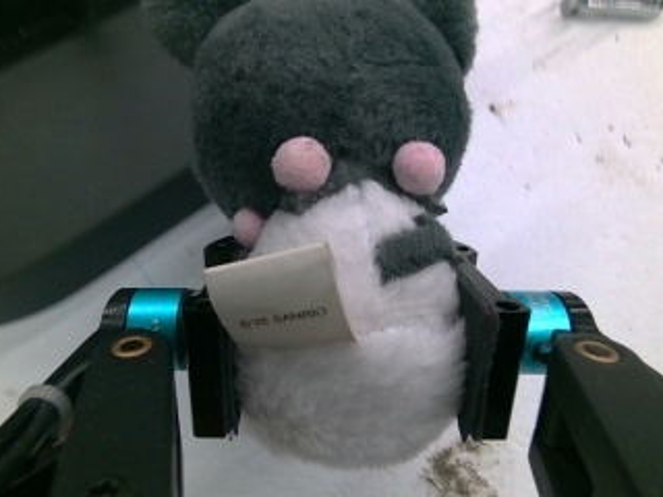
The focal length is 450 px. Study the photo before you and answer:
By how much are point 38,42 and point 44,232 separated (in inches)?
4.61

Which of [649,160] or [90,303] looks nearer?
[90,303]

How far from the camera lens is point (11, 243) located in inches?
6.80

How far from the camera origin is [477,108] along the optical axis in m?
0.218

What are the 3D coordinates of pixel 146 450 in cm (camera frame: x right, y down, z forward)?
(-2.1, 2.3, 4.9)

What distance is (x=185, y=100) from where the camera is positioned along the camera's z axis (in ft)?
0.692

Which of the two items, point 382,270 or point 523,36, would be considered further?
point 523,36

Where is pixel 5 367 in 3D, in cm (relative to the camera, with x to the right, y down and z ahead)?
(-11.8, 4.3, 15.3)

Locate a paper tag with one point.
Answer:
(284, 297)

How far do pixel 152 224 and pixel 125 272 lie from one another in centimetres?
2.3

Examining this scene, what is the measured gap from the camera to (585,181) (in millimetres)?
202

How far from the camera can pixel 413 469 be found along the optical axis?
14.8 cm

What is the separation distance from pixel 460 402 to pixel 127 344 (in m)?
0.056

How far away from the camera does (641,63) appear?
0.235m

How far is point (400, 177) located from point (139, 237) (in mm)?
127

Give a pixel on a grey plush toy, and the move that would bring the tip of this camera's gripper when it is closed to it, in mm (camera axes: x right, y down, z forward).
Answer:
[340, 208], offset (2, -14, -43)

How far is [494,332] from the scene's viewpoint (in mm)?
72

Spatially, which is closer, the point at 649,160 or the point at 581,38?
the point at 649,160

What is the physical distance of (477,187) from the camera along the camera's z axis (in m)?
0.198
